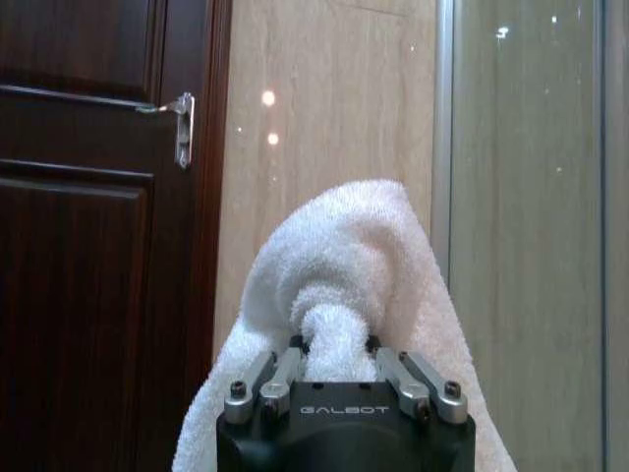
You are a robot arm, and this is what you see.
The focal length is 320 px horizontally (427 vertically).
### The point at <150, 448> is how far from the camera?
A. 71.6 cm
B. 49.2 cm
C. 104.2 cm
A. 71.6 cm

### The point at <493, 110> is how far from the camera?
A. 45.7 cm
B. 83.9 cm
B. 83.9 cm

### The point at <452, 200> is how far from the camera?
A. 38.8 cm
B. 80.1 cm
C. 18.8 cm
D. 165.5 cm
B. 80.1 cm

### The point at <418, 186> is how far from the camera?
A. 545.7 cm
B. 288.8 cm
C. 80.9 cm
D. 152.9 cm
C. 80.9 cm

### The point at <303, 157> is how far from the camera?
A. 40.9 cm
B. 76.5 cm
B. 76.5 cm

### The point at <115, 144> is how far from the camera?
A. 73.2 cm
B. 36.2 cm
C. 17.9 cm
A. 73.2 cm

